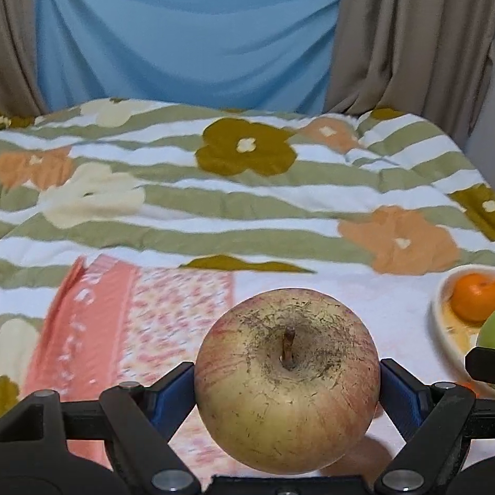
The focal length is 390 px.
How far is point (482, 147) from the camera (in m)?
1.378
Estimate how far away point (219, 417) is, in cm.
12.6
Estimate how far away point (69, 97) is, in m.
1.259
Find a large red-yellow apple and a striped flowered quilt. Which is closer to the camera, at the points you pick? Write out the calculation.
Large red-yellow apple: pixel (287, 368), depth ≈ 12.8 cm
Striped flowered quilt: pixel (377, 200), depth ≈ 91.8 cm
Comparison: 12.8 < 91.8
Closer to the camera: large red-yellow apple
